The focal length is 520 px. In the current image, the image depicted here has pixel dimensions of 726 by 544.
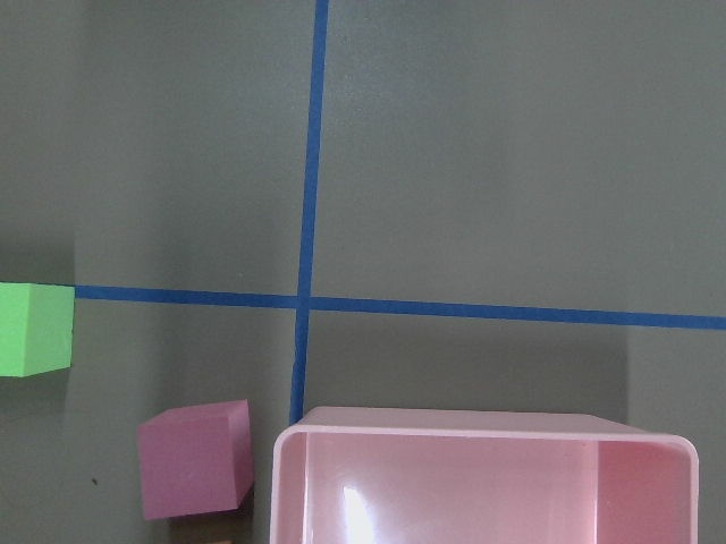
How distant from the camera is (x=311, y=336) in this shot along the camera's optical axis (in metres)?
0.408

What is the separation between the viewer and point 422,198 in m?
0.416

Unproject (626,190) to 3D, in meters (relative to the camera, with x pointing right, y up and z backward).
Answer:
(0.213, 0.064, -0.422)

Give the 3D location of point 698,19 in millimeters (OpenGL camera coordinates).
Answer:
(278, 208, -432)

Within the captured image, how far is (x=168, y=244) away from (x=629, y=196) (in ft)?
1.209

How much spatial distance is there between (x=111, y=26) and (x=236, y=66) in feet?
0.342

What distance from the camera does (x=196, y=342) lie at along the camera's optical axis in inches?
15.93

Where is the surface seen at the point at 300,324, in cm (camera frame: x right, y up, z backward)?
(-4.9, -4.3, -40.8)

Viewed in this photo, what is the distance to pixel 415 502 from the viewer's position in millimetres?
401

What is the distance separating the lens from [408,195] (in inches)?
16.38

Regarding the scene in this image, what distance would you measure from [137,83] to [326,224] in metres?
0.187

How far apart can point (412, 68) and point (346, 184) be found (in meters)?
0.108

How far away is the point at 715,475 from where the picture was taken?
16.27 inches

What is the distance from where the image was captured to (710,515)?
0.412 m

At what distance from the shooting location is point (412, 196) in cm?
41.6

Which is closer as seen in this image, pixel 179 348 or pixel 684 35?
pixel 179 348

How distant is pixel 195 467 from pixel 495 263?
0.863 feet

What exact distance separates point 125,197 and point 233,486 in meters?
0.232

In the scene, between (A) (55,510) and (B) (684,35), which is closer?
(A) (55,510)

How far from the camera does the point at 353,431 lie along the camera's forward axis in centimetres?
30.2
